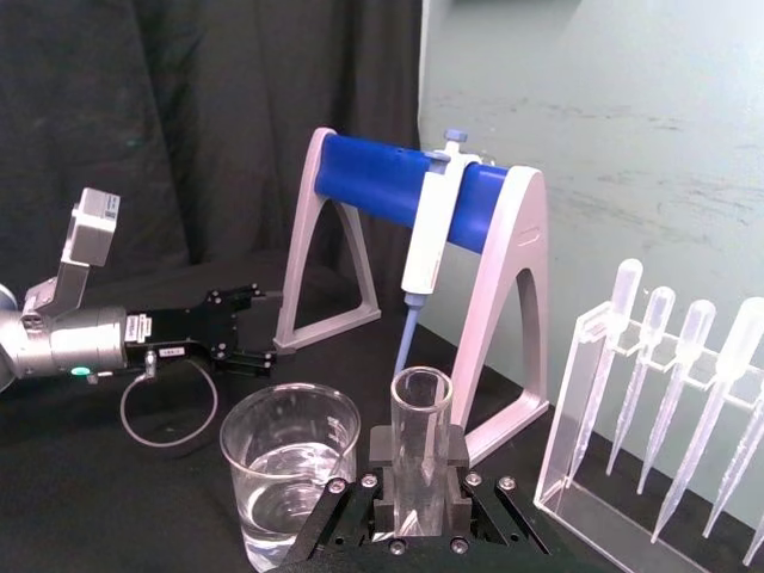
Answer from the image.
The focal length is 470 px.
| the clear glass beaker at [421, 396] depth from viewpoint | 126 millimetres |
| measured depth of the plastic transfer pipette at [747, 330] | 262 millimetres |
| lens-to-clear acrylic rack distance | 403 millimetres |
